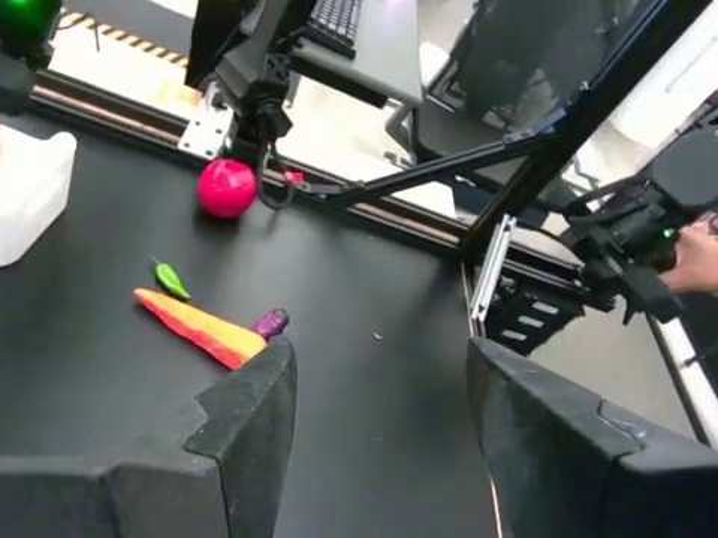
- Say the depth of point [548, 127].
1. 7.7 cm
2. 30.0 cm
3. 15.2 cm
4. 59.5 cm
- 4
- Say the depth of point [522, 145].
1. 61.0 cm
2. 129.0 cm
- 1
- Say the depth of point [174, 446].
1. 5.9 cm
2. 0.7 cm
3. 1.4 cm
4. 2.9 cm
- 1
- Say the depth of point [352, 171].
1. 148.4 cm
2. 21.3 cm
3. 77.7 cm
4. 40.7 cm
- 3
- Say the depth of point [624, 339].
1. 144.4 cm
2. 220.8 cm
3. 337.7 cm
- 2
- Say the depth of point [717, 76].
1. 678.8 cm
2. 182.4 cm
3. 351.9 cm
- 3
